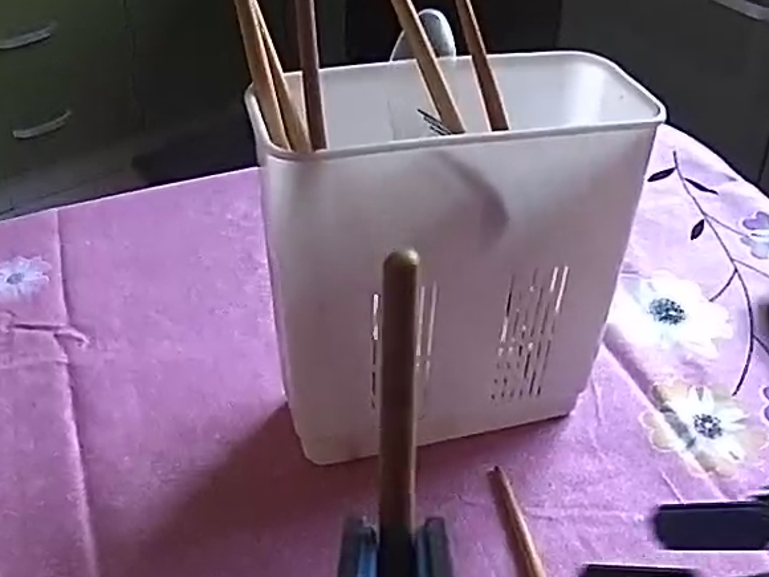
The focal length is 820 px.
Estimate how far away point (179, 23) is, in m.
1.768
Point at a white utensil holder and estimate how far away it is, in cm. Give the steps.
Pixel: (519, 219)
Edges: (269, 273), (630, 226)
Span in pixels = √((630 - 269)² + (273 - 226)²) = 364 px
True span ≈ 13.8 cm
Distance = focal length · true span / span in pixels = 820 · 13.8 / 364 = 31.1 cm
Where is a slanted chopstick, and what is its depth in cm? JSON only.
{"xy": [423, 59], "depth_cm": 27.9}
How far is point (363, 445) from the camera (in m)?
0.354
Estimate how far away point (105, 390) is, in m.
0.388
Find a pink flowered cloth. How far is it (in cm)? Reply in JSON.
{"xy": [84, 490], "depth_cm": 34.2}
